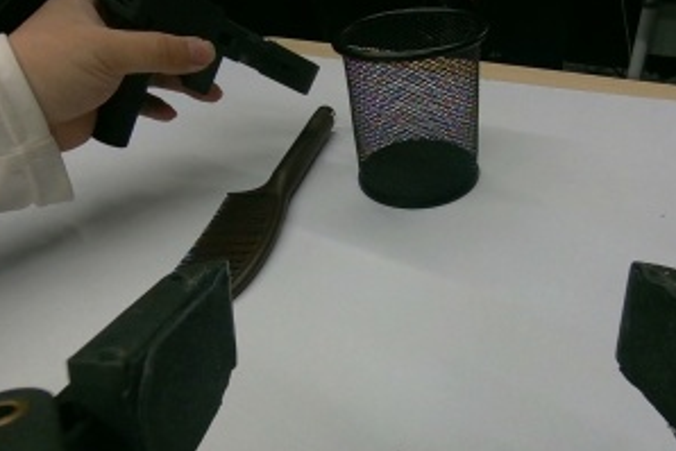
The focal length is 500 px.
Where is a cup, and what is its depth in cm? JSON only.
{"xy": [411, 80], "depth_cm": 26.1}
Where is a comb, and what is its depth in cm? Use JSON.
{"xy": [237, 239], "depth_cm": 29.8}
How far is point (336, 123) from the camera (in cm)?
42.4
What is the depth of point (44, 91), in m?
0.265
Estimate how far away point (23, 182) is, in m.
0.277
